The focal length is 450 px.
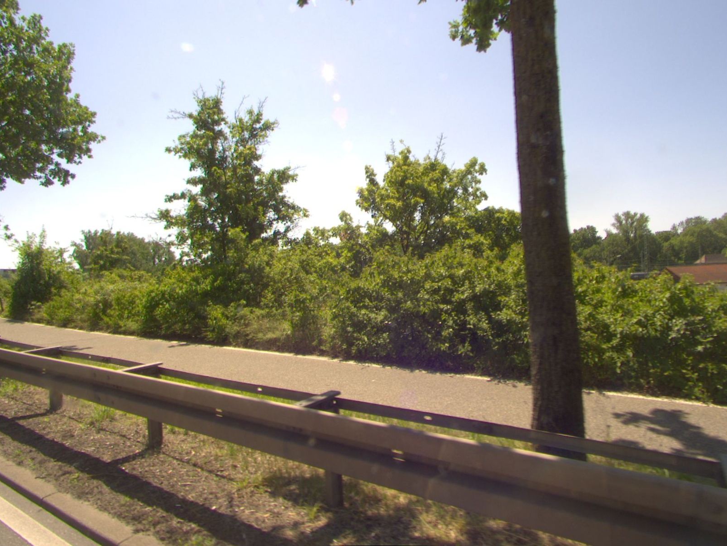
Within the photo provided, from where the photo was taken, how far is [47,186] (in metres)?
10.2

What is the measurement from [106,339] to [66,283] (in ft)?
31.4

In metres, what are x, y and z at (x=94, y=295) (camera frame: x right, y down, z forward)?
(-8.14, 0.67, 13.78)

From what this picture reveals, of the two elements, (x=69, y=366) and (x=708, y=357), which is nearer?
(x=708, y=357)

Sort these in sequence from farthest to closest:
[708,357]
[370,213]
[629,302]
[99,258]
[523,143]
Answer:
1. [99,258]
2. [370,213]
3. [629,302]
4. [708,357]
5. [523,143]

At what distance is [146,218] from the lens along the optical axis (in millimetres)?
12970

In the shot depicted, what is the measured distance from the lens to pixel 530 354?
18.3ft

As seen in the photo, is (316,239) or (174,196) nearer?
(316,239)

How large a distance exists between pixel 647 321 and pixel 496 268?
2156 millimetres

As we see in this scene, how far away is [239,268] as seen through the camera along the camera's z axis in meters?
10.1

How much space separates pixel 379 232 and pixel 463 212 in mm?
2032

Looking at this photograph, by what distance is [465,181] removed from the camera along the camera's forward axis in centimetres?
998

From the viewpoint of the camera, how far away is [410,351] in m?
6.57

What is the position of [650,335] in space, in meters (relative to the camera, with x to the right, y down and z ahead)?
(3.19, 0.66, 4.84)

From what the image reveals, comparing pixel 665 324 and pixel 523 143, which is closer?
pixel 523 143

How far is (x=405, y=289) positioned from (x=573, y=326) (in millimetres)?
5196

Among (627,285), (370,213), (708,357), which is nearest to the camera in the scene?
(708,357)

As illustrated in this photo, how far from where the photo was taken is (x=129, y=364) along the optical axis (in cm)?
750

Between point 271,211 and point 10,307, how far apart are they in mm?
13759

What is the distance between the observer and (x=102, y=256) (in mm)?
23731

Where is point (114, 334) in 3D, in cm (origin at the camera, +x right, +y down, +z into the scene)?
(-626, 149, 1143)

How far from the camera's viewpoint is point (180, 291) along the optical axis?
10256 mm

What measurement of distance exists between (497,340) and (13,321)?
17701mm
